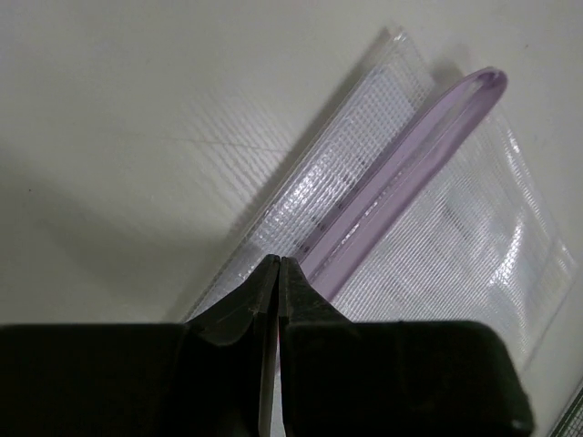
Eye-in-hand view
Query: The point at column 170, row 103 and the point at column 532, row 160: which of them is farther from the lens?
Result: point at column 532, row 160
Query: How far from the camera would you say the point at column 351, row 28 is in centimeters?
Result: 16.8
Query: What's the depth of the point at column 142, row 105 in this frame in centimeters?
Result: 13.1
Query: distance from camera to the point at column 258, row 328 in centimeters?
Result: 7.7
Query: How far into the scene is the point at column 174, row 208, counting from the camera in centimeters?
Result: 14.4
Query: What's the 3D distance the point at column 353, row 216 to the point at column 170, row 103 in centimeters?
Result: 10.4
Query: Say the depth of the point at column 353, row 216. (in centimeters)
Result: 18.8
